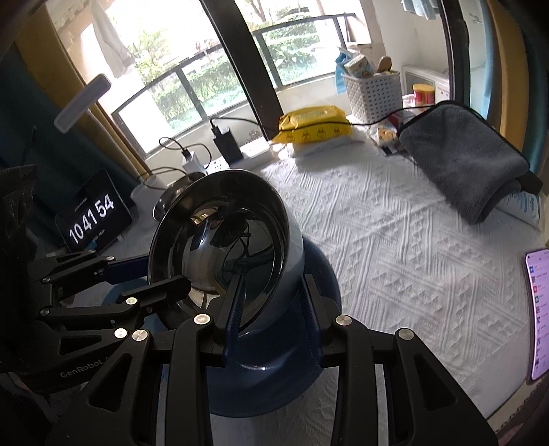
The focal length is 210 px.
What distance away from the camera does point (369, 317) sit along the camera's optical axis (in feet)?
0.580

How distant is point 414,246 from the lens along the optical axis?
0.657 feet

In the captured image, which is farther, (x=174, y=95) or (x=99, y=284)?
(x=174, y=95)

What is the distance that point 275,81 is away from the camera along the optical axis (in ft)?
5.336

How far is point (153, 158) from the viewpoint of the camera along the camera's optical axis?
1.772 metres

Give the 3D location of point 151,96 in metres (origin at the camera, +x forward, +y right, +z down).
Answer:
(1.437, -1.090, -1.162)

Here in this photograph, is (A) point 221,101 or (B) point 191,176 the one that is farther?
(A) point 221,101

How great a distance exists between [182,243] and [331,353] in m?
0.150

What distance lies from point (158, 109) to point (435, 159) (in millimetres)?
2086

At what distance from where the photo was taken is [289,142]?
37.1 centimetres

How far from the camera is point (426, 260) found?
0.182m

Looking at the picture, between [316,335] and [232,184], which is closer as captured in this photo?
[316,335]

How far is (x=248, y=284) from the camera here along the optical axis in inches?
5.64

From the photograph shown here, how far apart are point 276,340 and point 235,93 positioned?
201.5 cm

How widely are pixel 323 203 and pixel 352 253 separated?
0.092 meters

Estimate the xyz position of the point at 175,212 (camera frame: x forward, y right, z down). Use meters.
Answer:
(0.165, -0.081, -0.010)

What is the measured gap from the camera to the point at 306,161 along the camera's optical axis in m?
0.373
